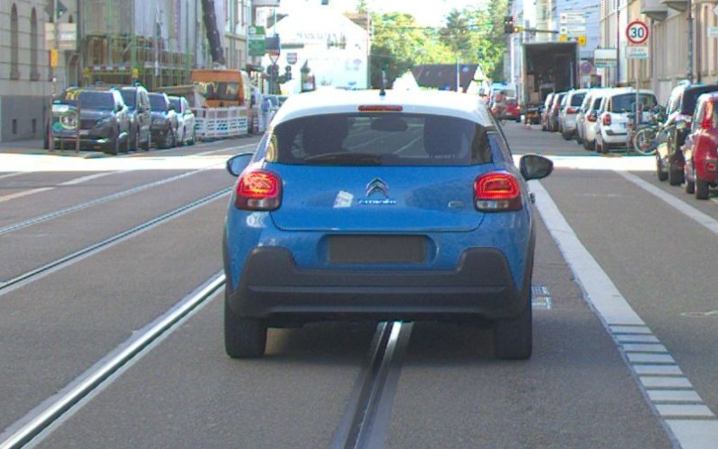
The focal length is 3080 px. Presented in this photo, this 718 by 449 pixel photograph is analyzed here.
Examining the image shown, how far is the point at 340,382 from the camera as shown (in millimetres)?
15726

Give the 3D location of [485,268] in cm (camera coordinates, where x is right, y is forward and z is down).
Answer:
(65, 1590, 23)

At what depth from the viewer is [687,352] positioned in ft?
58.0

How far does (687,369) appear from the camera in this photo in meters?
16.7

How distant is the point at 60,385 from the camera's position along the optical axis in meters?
15.7

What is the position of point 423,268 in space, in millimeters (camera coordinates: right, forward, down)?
(332, 15887, 229)

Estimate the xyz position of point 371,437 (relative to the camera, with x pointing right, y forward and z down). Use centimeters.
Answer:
(5, 1343, 92)

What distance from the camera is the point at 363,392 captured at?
15182 mm

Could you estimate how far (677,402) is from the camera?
48.7 ft

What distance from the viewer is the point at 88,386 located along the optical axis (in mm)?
15744

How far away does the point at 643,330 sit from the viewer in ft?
62.8

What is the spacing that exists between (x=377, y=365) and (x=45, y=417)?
107 inches

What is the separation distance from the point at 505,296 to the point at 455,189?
618 millimetres

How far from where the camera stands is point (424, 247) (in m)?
15.9

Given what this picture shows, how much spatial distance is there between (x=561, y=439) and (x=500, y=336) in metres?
2.89
